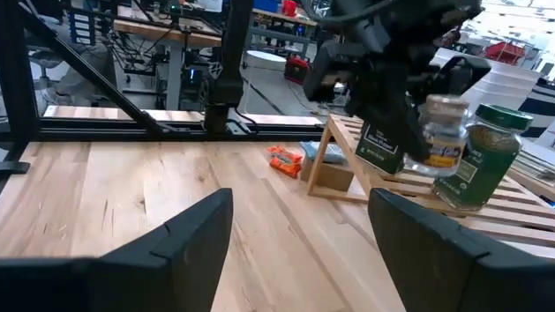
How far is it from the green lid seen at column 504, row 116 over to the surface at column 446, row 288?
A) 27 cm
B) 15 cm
A)
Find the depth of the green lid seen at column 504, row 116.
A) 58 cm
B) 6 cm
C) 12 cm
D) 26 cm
D)
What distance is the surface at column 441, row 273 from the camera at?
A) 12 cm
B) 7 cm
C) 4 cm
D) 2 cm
B)
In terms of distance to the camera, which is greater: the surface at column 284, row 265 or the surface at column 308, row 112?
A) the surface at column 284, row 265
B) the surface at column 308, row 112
B)
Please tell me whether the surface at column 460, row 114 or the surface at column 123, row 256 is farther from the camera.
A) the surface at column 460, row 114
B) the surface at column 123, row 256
A)
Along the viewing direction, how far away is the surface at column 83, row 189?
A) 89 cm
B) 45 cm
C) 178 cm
B)
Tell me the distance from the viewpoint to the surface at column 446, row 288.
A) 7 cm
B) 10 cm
A)
